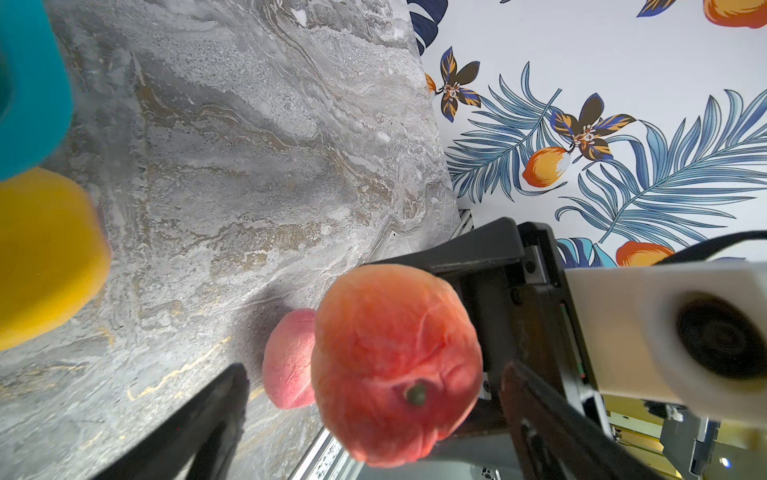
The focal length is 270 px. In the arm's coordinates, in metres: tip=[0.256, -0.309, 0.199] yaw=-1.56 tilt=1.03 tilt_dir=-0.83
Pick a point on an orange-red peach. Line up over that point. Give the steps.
Orange-red peach: pixel (394, 365)
Going straight down, the gripper lands at: (377, 379)
Error right in the picture ≈ -0.005 m (measured parallel to the ground, though from here the point appears right of the landing spot)
Error up in the picture ≈ 0.008 m
Picture right, in the arm's axes = (cos(yaw), sin(yaw)) = (cos(-1.56), sin(-1.56)) = (0.011, -1.000)
Picture up, in the arm's axes = (-sin(yaw), cos(yaw)) = (1.000, 0.011)
Move = error right × picture right + error up × picture up = -0.005 × (0.011, -1.000) + 0.008 × (1.000, 0.011) = (0.008, 0.005) m
New position = tip + move = (0.256, -0.309) + (0.008, 0.005) = (0.264, -0.304) m
Length of the move = √(0.008² + 0.005²) = 0.009 m
Lined up to begin with (within 0.02 m)? 0.009 < 0.02, so yes
